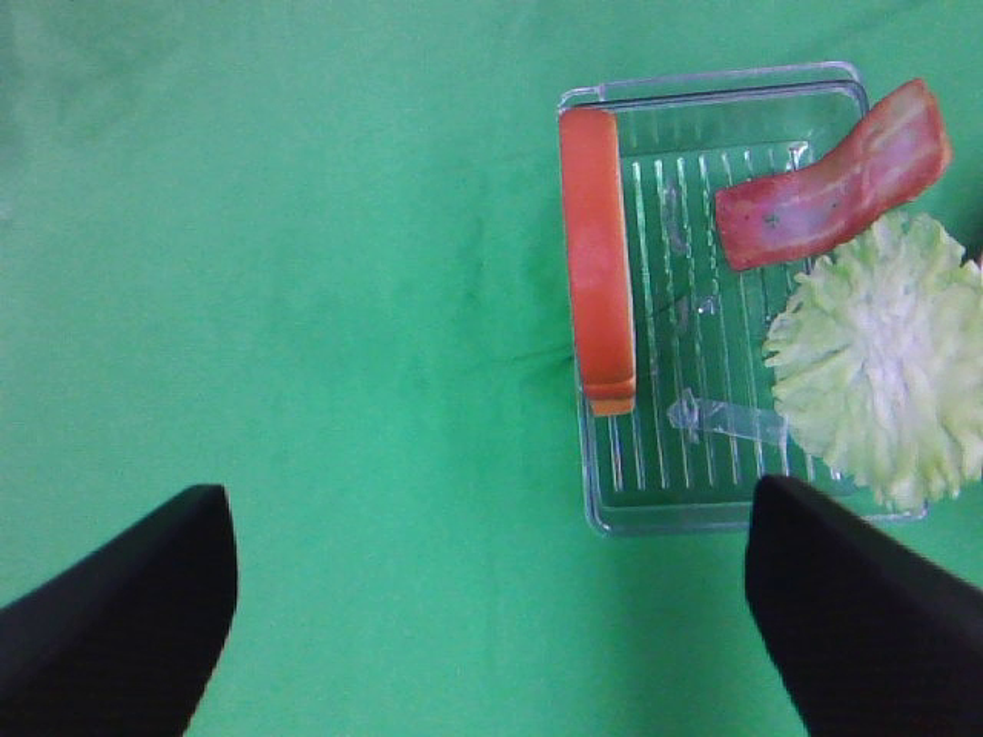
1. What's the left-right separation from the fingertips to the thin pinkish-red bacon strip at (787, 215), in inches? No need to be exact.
Centering the tool tip on the thin pinkish-red bacon strip at (787, 215) calls for a sideways translation of 6 inches right.
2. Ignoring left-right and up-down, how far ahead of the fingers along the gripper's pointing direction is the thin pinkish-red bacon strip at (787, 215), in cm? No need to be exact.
For the fingertips to be even with the thin pinkish-red bacon strip at (787, 215), the arm must advance 26 centimetres.
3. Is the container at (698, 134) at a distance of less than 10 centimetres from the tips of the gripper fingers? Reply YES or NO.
NO
